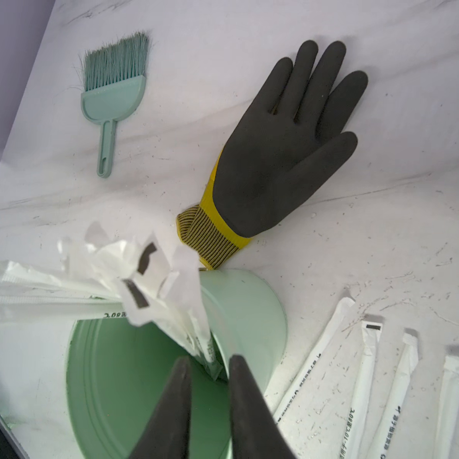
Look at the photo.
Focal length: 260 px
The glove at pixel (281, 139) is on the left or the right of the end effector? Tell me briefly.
right
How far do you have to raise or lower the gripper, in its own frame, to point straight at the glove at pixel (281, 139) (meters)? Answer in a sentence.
It's 0.044 m up.
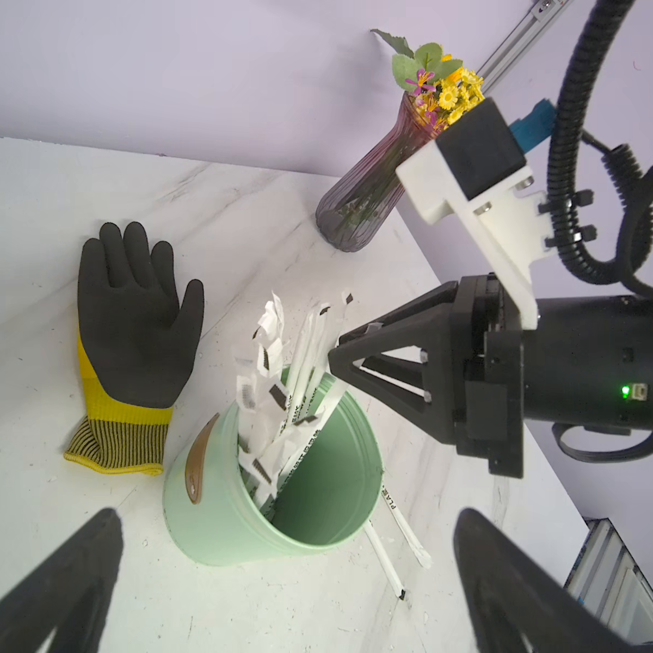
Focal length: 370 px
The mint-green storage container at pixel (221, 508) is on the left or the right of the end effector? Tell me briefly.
left
